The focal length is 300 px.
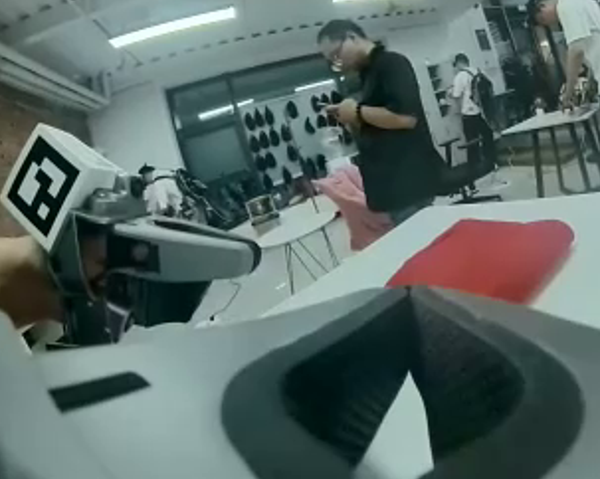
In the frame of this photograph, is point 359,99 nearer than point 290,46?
Yes

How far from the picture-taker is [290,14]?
129.54 inches

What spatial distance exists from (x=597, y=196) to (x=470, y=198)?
2.35 m

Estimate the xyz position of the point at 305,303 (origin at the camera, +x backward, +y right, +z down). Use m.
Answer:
(-0.620, 0.009, 0.125)

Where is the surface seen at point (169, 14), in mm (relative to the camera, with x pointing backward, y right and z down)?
(-2664, -1571, -2179)

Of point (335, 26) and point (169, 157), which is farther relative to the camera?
point (169, 157)

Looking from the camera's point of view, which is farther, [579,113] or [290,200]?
[290,200]

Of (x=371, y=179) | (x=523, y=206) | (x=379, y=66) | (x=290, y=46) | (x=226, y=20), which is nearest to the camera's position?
(x=523, y=206)

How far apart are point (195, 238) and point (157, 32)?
2990mm

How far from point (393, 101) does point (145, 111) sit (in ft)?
13.65

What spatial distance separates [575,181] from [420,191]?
220.4 centimetres

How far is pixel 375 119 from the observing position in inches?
42.18

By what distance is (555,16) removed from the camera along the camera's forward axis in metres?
1.00

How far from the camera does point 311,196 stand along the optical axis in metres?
4.75

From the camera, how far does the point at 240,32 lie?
3567mm

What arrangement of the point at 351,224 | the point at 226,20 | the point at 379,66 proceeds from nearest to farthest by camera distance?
the point at 379,66, the point at 351,224, the point at 226,20

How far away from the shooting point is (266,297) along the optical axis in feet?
9.19

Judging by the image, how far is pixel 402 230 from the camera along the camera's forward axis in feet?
2.51

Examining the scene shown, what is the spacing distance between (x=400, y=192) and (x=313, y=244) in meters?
2.42

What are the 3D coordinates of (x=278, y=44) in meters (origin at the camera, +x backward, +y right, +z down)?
(-3.942, -0.495, -2.805)

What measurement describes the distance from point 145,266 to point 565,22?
206.7 centimetres

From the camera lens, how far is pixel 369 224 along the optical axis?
200.4 cm

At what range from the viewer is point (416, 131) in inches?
42.69
